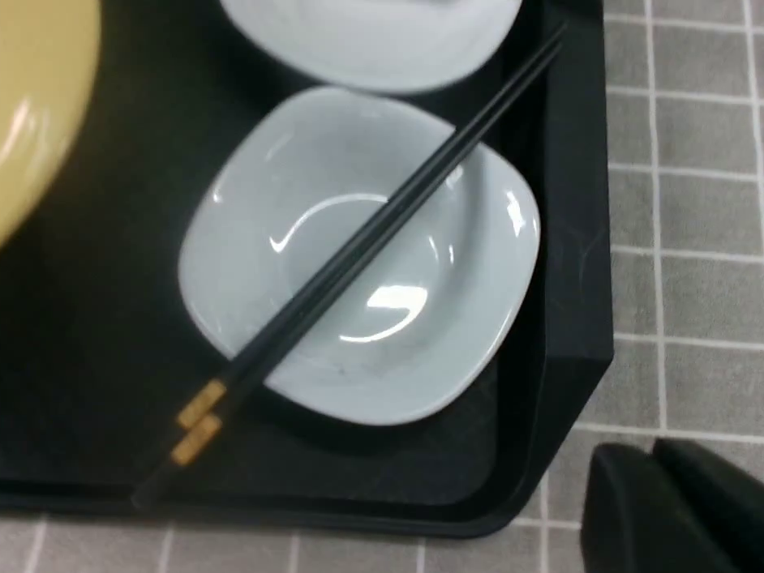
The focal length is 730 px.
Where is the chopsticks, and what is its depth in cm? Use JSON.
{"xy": [364, 242], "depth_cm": 27.1}
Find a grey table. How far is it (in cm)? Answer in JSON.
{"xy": [737, 284], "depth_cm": 30.6}
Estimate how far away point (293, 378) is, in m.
0.272
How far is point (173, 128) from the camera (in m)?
0.307
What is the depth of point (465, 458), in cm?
28.5
